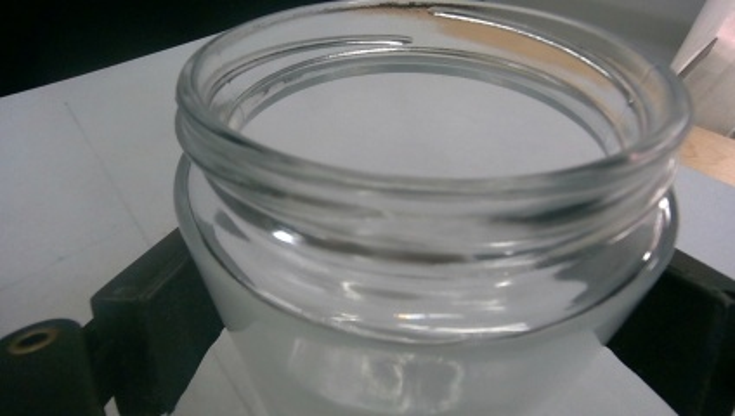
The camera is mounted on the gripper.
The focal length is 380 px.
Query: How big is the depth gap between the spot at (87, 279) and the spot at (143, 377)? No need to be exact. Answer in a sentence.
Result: The spot at (87, 279) sits 14 centimetres further back.
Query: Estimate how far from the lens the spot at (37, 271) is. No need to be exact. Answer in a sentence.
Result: I'd say 21 centimetres.
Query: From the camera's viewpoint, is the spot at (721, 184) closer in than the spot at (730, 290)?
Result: no
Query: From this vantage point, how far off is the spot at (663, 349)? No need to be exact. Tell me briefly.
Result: Depth: 7 centimetres.
